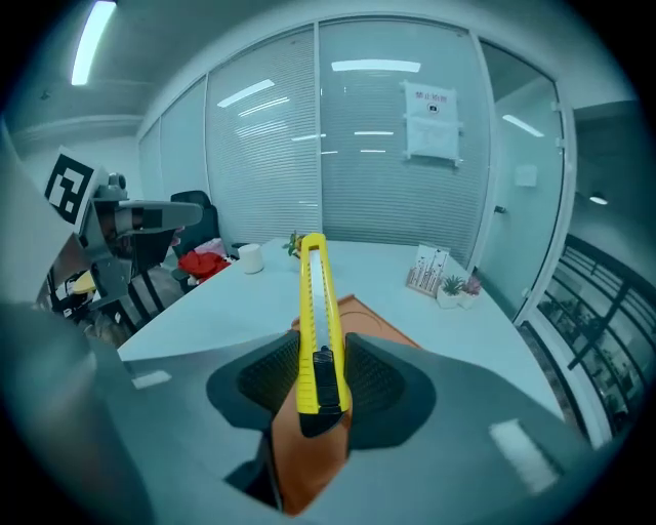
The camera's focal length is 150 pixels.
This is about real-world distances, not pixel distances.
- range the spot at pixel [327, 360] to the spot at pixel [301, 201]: 104.4 centimetres.
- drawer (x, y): Not in this picture.
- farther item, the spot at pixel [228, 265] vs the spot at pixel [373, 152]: The spot at pixel [228, 265].
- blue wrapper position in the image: No blue wrapper in this image.
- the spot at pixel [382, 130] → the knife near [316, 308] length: 102.1 centimetres.
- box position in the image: [377, 326]
